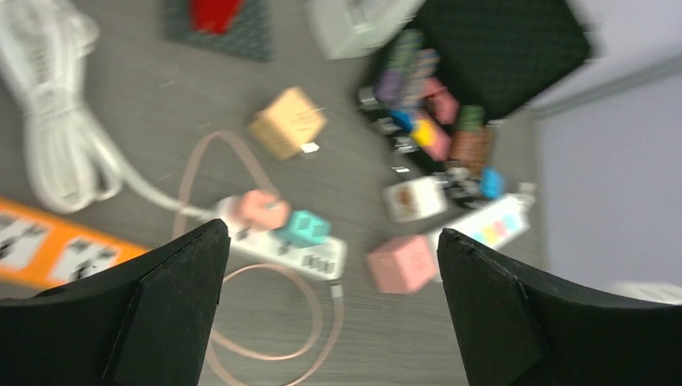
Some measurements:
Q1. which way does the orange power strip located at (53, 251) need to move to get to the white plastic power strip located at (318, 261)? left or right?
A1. right

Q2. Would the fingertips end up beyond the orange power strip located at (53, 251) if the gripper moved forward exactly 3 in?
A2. yes

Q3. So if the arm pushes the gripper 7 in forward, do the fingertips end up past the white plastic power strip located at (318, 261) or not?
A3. yes

